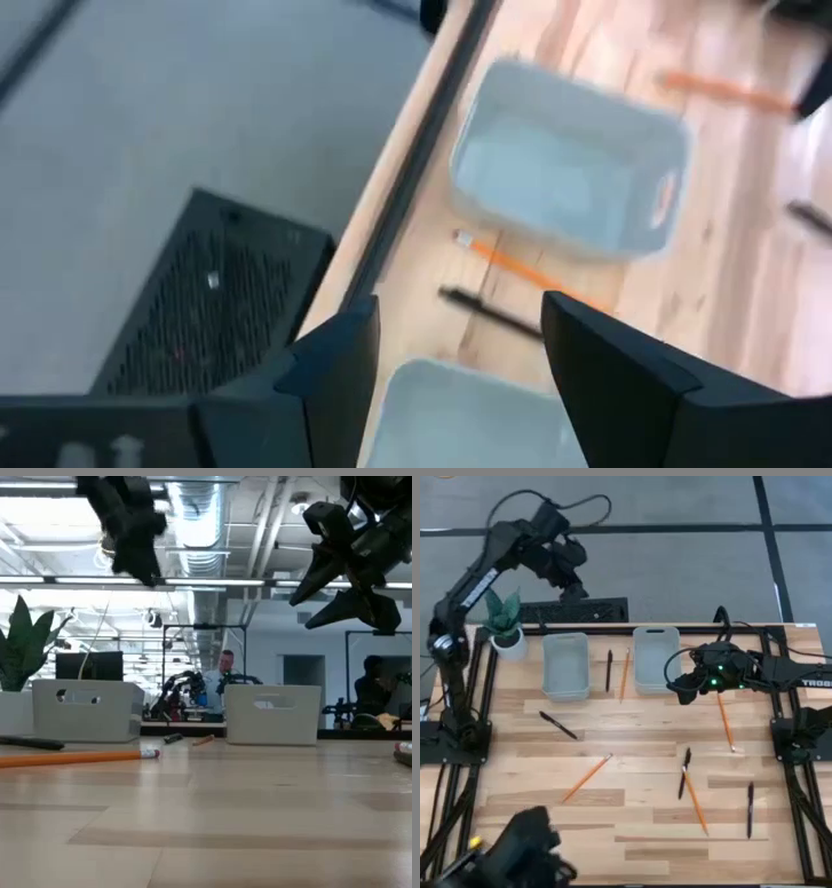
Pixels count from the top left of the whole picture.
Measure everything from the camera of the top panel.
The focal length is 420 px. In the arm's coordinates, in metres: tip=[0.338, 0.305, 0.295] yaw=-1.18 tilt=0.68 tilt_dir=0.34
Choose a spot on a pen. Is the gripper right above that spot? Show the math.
Pen: at (488, 312)
Going straight down, the gripper lands at: (421, 364)
Gap right in the picture ≈ 0.064 m
Gap up in the picture ≈ 0.047 m
Picture right, in the arm's axes = (cos(yaw), sin(yaw)) = (cos(-1.18), sin(-1.18)) = (0.381, -0.925)
Picture up, in the arm's axes = (-sin(yaw), cos(yaw)) = (0.925, 0.381)
Move = gap right * picture right + gap up * picture up = 0.064 * (0.381, -0.925) + 0.047 * (0.925, 0.381) = (0.068, -0.041) m
Goal = tip + move = (0.338, 0.305) + (0.068, -0.041) = (0.406, 0.264) m
Distance to move = sqrt(0.068^2 + (-0.041)^2) = 0.079 m
Lined up (within 0.02 m)? 0.079 >= 0.02, so no
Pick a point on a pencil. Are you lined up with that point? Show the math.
Pencil: at (521, 270)
Going straight down, the gripper lands at: (421, 364)
Gap right in the picture ≈ 0.099 m
Gap up in the picture ≈ 0.087 m
Picture right, in the arm's axes = (cos(yaw), sin(yaw)) = (cos(-1.18), sin(-1.18)) = (0.381, -0.925)
Picture up, in the arm's axes = (-sin(yaw), cos(yaw)) = (0.925, 0.381)
Move = gap right * picture right + gap up * picture up = 0.099 * (0.381, -0.925) + 0.087 * (0.925, 0.381) = (0.118, -0.058) m
Goal = tip + move = (0.338, 0.305) + (0.118, -0.058) = (0.456, 0.247) m
Distance to move = sqrt(0.118^2 + (-0.058)^2) = 0.131 m
Lined up (within 0.02 m)? 0.131 >= 0.02, so no
